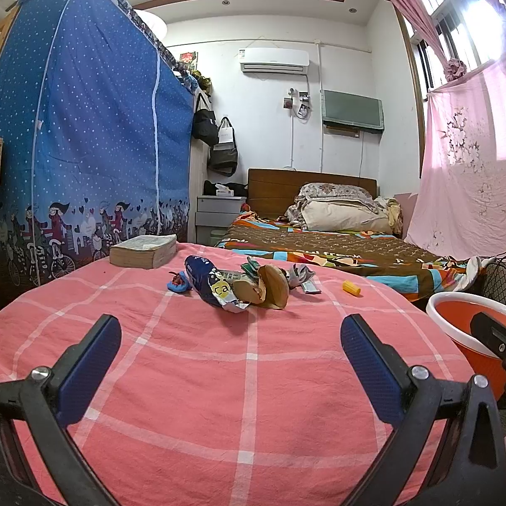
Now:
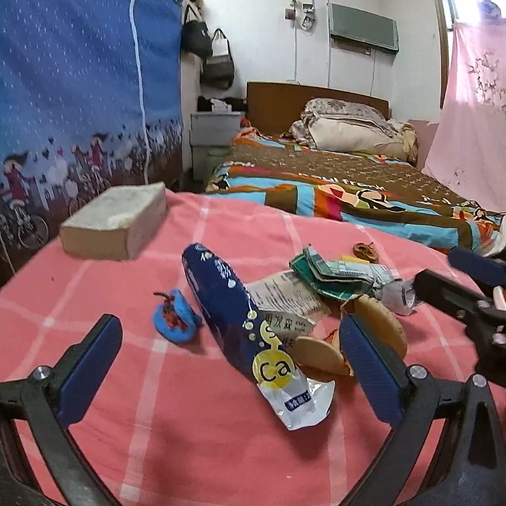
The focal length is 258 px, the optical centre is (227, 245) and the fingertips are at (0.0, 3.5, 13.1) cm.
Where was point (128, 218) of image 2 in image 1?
[155, 246]
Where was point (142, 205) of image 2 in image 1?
[163, 242]
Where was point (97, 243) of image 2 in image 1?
[133, 258]
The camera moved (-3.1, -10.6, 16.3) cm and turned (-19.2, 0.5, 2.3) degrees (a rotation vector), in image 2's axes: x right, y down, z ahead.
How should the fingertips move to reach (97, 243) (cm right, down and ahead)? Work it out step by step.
Match in image 1: (133, 258)
Lens distortion: noticeable, but triangulation still works here
Without the rotation = (133, 258) rotated by (19.2, -0.5, -2.3) degrees = (126, 173)
Disparity in y = 173 - 243 = -70 px
Pixels from centre = 173 - 245 = -72 px
Depth = (focal length * move down - pixels from centre * move ahead) / disparity = (258 * (-10.6) - (-72) * 16.3) / (-70) = (-2734.8 - (-1173.6)) / (-70) = -1561.2 / (-70) = 22.3 cm
Right of the camera ≈ -12.3 cm
Down from the camera ≈ -0.2 cm
From the fingertips = (right, down, depth) - fingertips = (-12.3, -0.2, 22.3) - (0.0, 3.5, 13.1) = (-12.3, -3.7, 9.2) cm
Between the fingers? no
